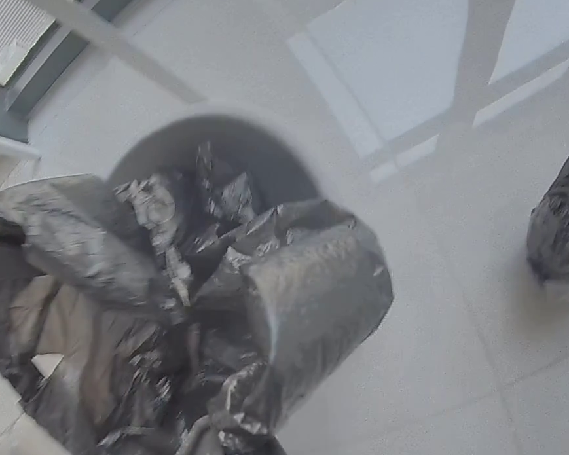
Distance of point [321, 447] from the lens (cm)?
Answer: approximately 39.5 centimeters
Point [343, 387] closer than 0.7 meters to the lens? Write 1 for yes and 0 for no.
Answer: 1
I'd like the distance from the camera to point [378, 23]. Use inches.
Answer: approximately 16.7 inches
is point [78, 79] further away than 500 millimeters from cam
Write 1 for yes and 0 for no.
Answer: 1
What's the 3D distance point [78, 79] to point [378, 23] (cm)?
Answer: approximately 63.5 centimeters
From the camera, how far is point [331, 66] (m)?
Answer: approximately 0.443 meters
